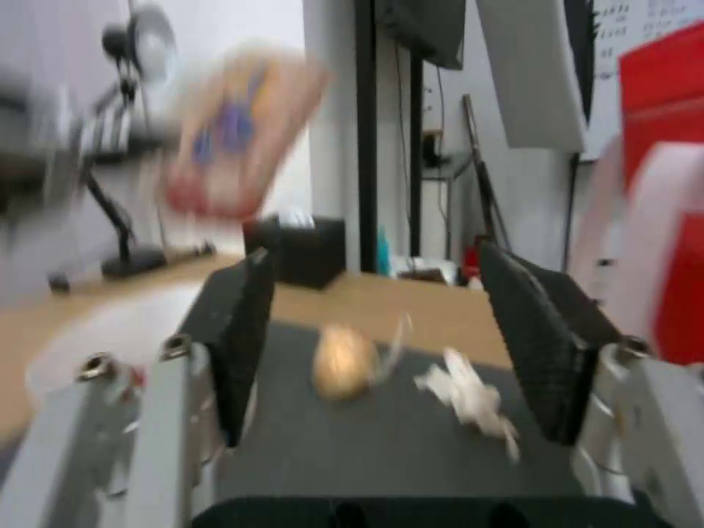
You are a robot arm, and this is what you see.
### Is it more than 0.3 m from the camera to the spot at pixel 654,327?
Nope

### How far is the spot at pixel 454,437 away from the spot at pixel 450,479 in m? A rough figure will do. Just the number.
0.05

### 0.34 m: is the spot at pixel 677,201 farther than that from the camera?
Nope

